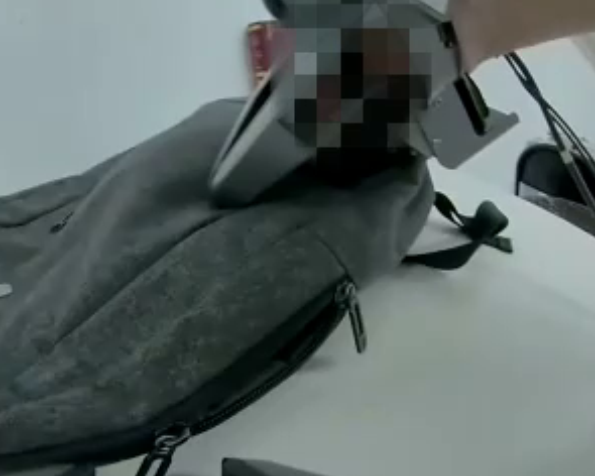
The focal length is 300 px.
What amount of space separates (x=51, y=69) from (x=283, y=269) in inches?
18.25

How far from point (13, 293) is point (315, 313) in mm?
184

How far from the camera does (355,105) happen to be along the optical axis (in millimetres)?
155

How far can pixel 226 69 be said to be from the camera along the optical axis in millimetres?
511

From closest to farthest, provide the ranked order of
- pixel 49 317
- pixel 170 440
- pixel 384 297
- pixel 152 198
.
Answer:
pixel 170 440
pixel 49 317
pixel 152 198
pixel 384 297

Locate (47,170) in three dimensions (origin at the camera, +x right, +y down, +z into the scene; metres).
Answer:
(-0.362, -0.128, 0.367)

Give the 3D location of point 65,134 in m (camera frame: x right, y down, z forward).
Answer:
(-0.325, -0.180, 0.373)

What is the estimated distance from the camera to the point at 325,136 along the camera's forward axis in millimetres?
160

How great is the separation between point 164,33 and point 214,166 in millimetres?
388

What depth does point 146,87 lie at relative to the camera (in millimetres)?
435

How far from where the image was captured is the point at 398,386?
149mm

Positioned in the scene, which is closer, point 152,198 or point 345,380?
point 345,380

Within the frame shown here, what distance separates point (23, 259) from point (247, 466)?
22.4 centimetres

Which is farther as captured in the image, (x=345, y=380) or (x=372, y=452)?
(x=345, y=380)

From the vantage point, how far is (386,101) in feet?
0.52

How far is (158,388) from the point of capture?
0.09 meters

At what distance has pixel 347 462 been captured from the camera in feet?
0.36

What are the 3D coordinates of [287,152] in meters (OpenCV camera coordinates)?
(-0.004, -0.043, 0.162)

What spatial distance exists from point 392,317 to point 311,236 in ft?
0.26

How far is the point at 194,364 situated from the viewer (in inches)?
3.94

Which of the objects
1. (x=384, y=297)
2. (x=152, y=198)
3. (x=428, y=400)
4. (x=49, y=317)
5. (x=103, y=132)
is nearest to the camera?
(x=49, y=317)

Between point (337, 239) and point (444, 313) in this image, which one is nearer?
point (337, 239)

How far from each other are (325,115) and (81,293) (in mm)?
145
